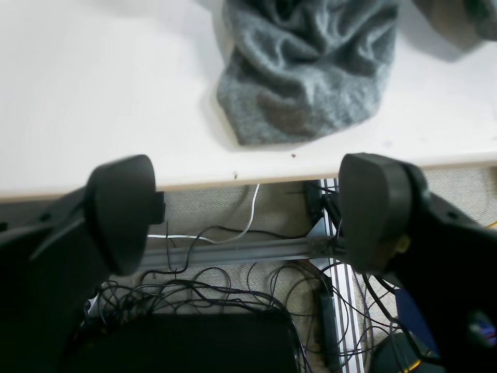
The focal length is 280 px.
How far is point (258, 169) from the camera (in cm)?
15.9
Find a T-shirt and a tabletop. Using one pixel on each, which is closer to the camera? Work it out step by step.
T-shirt: pixel (305, 78), depth: about 13.8 cm
Tabletop: pixel (47, 104), depth: about 17.4 cm
Comparison: 13.8 < 17.4
Closer: T-shirt
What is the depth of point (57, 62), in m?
0.176
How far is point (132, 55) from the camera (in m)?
0.172
